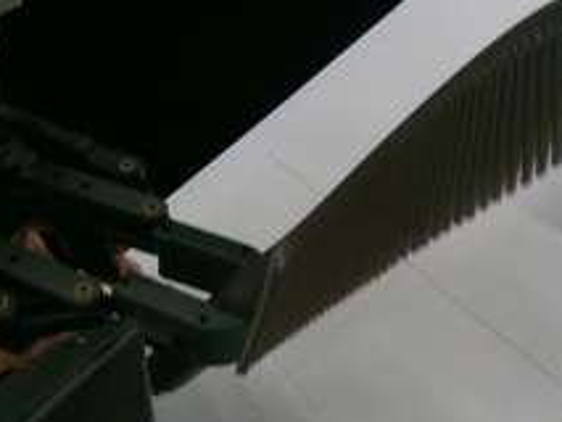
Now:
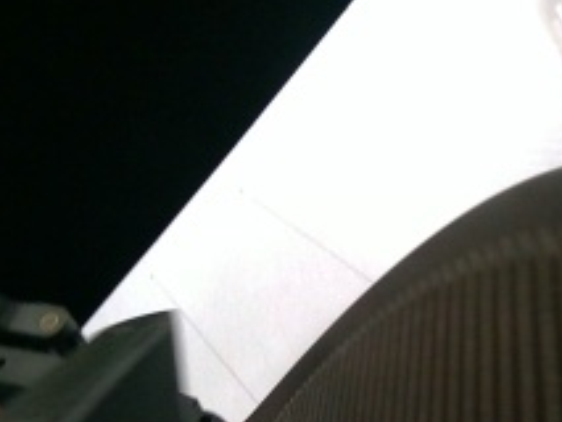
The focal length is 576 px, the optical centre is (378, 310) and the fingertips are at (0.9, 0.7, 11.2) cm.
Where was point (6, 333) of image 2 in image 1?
[92, 166]
